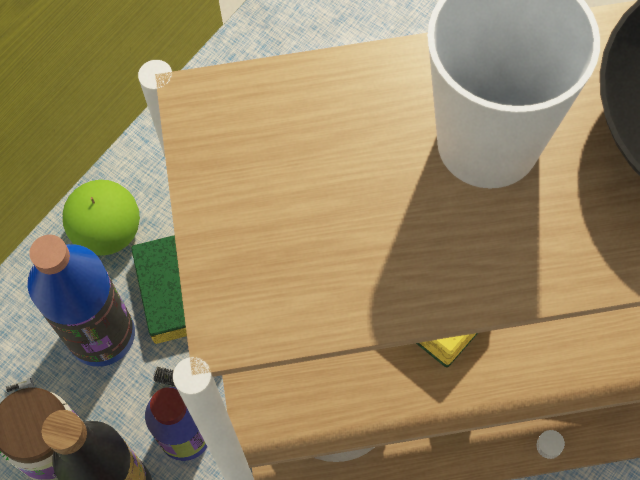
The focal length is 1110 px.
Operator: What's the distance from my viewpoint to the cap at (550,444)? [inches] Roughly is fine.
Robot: I'd say 40 inches.
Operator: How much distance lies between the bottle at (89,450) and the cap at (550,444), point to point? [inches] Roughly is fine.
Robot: approx 17 inches
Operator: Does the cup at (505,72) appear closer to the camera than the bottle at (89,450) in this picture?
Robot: Yep
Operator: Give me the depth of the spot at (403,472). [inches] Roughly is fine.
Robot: Roughly 40 inches from the viewpoint.
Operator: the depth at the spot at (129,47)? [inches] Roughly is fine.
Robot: About 61 inches from the camera.
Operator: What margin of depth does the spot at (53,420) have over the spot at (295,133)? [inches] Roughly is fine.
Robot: Roughly 7 inches.
